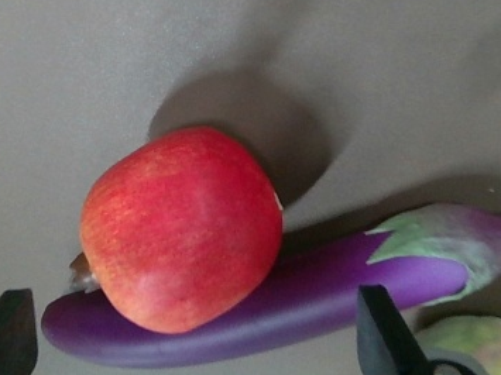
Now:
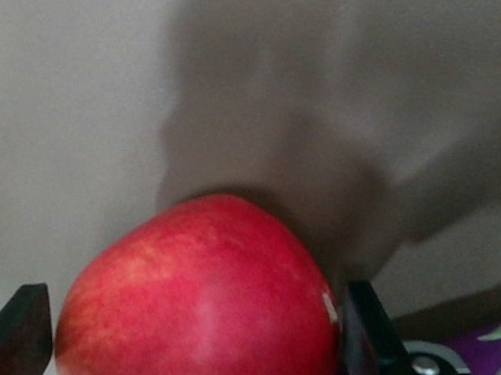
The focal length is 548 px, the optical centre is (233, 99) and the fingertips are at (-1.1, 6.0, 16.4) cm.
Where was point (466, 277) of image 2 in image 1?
[362, 192]
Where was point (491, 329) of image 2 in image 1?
[374, 226]
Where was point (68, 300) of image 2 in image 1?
[94, 194]
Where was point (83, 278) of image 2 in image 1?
[106, 178]
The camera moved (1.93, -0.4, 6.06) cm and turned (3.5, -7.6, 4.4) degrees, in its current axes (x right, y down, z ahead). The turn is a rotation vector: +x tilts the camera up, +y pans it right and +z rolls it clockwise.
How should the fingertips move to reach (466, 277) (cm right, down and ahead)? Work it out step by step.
Same point in image 1: (362, 192)
Lens distortion: small
With the camera's turn undone = (362, 192) rotated by (-3.5, 7.6, -4.4) degrees = (452, 218)
Shift in y = 218 - 277 = -59 px
Pixels from centre = 218 - 99 = 119 px
Depth = (focal length * move down - pixels from centre * move ahead) / shift = (548 * (-0.4) - 119 * 6.06) / (-59) = (-219.2 - 721.14) / (-59) = -940.34 / (-59) = 15.9 cm
Right of the camera = (x - centre x) * depth / focal length = (466 - 233) * 15.9 / 548 = 6.8 cm
Down from the camera = (y - centre y) * depth / focal length = (277 - 99) * 15.9 / 548 = 5.2 cm
Offset = (right, down, depth) - fingertips = (6.8, 5.2, 15.9) - (-1.1, 6.0, 16.4) = (7.9, -0.8, -0.5) cm
Between the fingers? no
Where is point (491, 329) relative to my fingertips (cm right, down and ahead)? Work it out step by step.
Same point in image 1: (374, 226)
Lens distortion: small
With the camera's turn undone = (374, 226) rotated by (-3.5, 7.6, -4.4) degrees = (469, 254)
Shift in y = 254 - 329 = -75 px
Pixels from centre = 254 - 99 = 155 px
Depth = (focal length * move down - pixels from centre * move ahead) / shift = (548 * (-0.4) - 155 * 6.06) / (-75) = (-219.2 - 939.3) / (-75) = -1158.5 / (-75) = 15.4 cm
Right of the camera = (x - centre x) * depth / focal length = (491 - 233) * 15.4 / 548 = 7.3 cm
Down from the camera = (y - centre y) * depth / focal length = (329 - 99) * 15.4 / 548 = 6.5 cm
Offset = (right, down, depth) - fingertips = (7.3, 6.5, 15.4) - (-1.1, 6.0, 16.4) = (8.4, 0.5, -1.0) cm
Between the fingers? no
